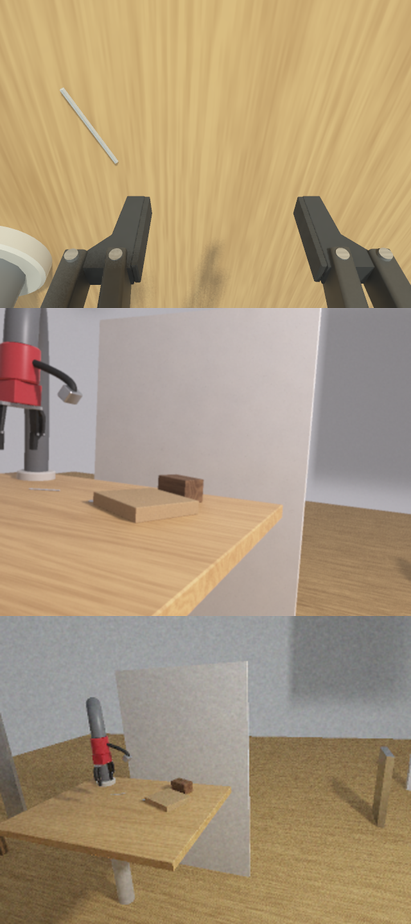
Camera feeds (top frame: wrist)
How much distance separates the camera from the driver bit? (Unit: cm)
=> about 20.7cm
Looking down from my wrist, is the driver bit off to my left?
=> yes
